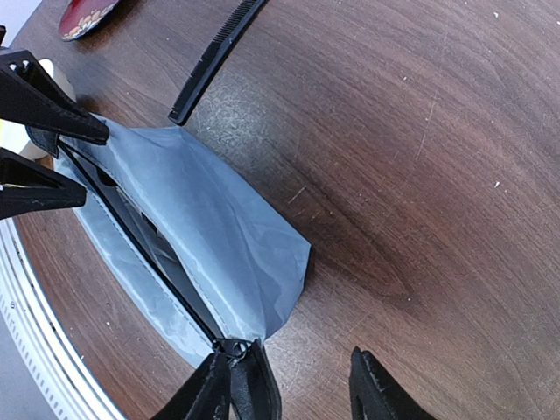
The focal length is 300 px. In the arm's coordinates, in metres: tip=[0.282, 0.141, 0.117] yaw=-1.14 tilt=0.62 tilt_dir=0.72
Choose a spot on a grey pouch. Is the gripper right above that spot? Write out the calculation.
Grey pouch: pixel (205, 257)
Going straight down, the gripper lands at: (320, 313)
Offset right in the image ≈ -0.038 m
Offset up in the image ≈ 0.039 m
Image right, in the arm's axes = (cos(yaw), sin(yaw)) = (cos(-1.14), sin(-1.14)) = (0.418, -0.909)
Image up, in the arm's axes = (-sin(yaw), cos(yaw)) = (0.909, 0.418)
Move = offset right × image right + offset up × image up = -0.038 × (0.418, -0.909) + 0.039 × (0.909, 0.418) = (0.020, 0.051) m
Goal = tip + move = (0.282, 0.141) + (0.020, 0.051) = (0.302, 0.192) m
Distance to move = √(0.020² + 0.051²) = 0.055 m
Lined up (within 0.02 m)? 0.055 ≥ 0.02, so no
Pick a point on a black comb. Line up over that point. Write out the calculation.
Black comb: pixel (224, 41)
Going straight down, the gripper lands at: (320, 313)
Offset right in the image ≈ -0.075 m
Offset up in the image ≈ 0.232 m
Image right, in the arm's axes = (cos(yaw), sin(yaw)) = (cos(-1.14), sin(-1.14)) = (0.418, -0.909)
Image up, in the arm's axes = (-sin(yaw), cos(yaw)) = (0.909, 0.418)
Move = offset right × image right + offset up × image up = -0.075 × (0.418, -0.909) + 0.232 × (0.909, 0.418) = (0.180, 0.165) m
Goal = tip + move = (0.282, 0.141) + (0.180, 0.165) = (0.462, 0.306) m
Distance to move = √(0.180² + 0.165²) = 0.244 m
Lined up before the move (within 0.02 m)? 0.244 ≥ 0.02, so no
